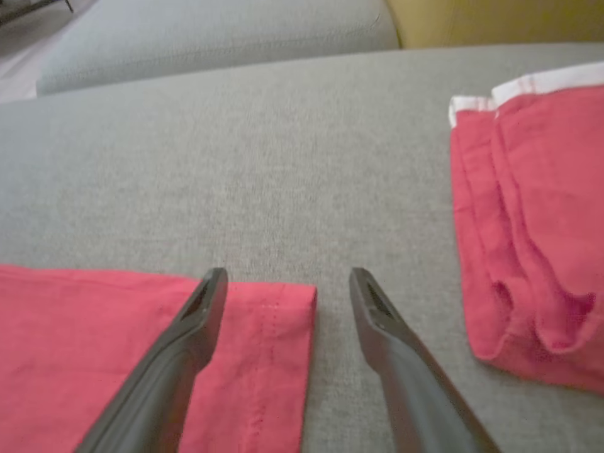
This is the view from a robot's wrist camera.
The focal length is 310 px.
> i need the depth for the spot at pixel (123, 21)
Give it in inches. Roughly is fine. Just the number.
18
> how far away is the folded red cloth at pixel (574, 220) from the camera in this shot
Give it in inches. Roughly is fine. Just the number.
4
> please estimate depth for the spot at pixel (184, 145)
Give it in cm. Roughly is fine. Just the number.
19
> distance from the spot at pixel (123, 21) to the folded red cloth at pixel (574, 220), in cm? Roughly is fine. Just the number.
59
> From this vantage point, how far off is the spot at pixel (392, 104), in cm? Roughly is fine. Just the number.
21
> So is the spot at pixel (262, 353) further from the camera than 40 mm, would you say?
Yep
